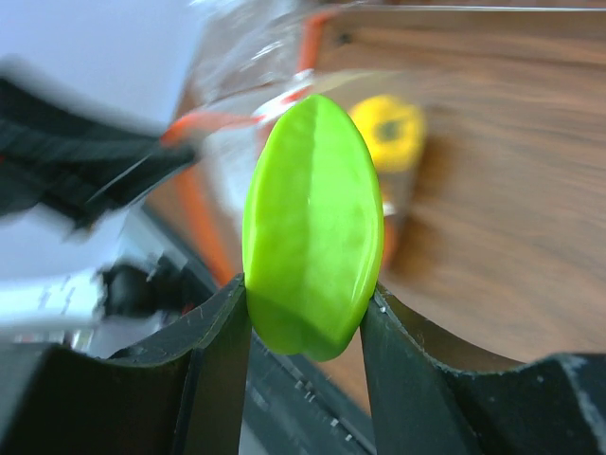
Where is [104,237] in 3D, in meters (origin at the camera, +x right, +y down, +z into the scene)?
(-0.455, 0.009, 0.817)

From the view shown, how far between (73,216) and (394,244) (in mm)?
309

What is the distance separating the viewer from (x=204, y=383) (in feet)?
0.247

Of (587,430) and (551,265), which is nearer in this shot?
(587,430)

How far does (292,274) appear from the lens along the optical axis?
120 millimetres

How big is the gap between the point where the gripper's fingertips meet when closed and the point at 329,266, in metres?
0.032

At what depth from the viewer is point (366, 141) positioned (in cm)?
34.9

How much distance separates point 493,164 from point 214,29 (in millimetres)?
540

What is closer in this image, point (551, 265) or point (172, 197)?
point (551, 265)

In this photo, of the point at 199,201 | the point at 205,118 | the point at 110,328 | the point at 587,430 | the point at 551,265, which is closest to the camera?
the point at 587,430

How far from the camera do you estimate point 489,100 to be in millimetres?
374

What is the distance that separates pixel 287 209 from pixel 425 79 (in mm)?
368

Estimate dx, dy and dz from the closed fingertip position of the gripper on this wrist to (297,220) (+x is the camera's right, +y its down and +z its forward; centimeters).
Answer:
(-0.3, -2.2, -2.8)

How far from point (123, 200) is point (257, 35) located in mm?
425

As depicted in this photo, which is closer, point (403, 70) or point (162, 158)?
point (162, 158)

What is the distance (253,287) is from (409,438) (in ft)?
0.212

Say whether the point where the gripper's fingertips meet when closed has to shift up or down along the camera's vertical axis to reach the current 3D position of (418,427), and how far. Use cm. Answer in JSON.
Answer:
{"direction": "down", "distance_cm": 1.9}

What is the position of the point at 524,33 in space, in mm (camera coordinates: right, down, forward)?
(209, -195, 360)

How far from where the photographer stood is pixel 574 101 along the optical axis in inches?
12.89

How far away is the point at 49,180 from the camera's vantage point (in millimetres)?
233

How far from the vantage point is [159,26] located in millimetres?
691

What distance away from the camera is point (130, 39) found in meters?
0.670

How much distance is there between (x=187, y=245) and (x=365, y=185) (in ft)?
2.003

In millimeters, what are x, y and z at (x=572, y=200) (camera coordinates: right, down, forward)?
(228, -29, 321)

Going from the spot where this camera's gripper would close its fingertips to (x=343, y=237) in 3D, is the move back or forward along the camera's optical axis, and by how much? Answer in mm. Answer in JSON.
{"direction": "back", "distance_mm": 29}

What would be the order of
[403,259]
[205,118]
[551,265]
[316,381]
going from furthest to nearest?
[316,381] > [403,259] > [551,265] > [205,118]

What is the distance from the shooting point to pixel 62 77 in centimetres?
62.6
